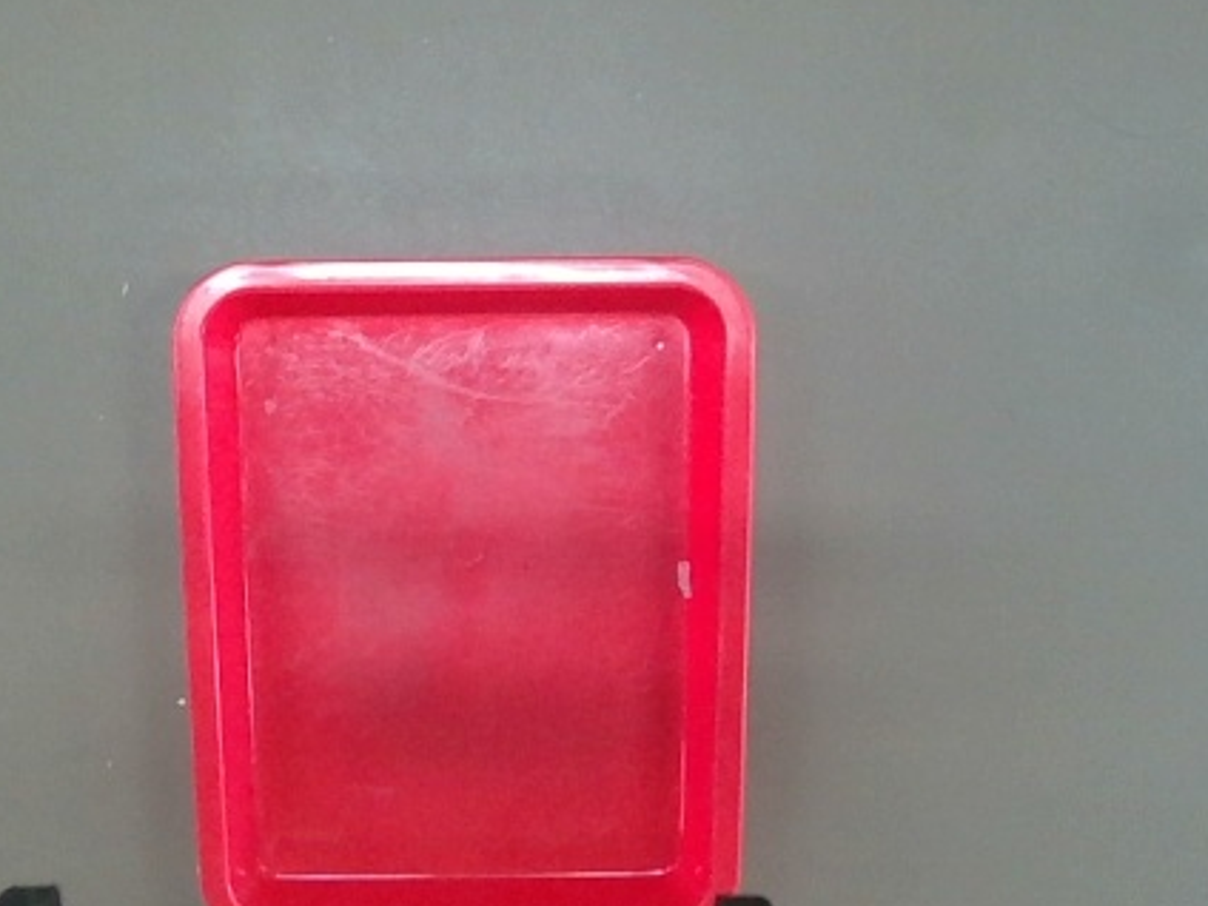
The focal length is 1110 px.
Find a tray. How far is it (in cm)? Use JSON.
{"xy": [468, 471], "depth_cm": 54.2}
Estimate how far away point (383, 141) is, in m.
0.519
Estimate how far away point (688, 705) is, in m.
0.556
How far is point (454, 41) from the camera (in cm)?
51.2
